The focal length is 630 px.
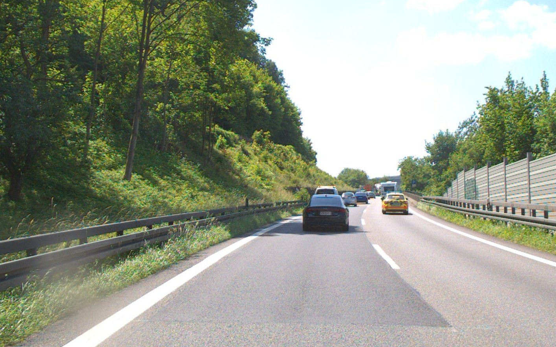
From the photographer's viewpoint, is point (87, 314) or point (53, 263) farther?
point (53, 263)

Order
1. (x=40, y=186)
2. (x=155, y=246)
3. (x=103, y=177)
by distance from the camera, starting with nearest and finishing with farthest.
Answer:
(x=155, y=246) < (x=40, y=186) < (x=103, y=177)

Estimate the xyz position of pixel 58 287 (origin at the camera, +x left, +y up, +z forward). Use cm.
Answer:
(284, -141, 833)

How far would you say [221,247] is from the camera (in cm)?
1742

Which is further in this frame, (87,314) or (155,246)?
(155,246)

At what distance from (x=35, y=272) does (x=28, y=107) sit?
1463 cm

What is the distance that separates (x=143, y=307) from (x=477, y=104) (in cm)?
3196

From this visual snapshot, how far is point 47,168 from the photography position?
99.7 feet

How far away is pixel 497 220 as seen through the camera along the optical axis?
89.2 feet

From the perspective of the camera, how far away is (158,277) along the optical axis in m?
11.3

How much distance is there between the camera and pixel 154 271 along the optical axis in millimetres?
11943

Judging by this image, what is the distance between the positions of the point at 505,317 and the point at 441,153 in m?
70.2

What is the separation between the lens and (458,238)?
22.4 metres

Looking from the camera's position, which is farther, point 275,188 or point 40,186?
point 275,188

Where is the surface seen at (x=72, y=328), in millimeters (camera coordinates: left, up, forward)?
(2278, -1640, 7095)

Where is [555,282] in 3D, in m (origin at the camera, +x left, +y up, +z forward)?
(-5.09, -1.91, 11.37)

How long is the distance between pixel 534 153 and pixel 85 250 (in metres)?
26.1

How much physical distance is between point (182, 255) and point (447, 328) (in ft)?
26.4

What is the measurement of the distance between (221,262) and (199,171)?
30919 millimetres

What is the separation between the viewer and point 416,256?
15.7m

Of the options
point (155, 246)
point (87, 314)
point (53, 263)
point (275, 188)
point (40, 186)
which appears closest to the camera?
point (87, 314)

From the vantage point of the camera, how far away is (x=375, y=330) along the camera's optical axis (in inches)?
277

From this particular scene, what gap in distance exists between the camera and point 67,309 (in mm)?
7755
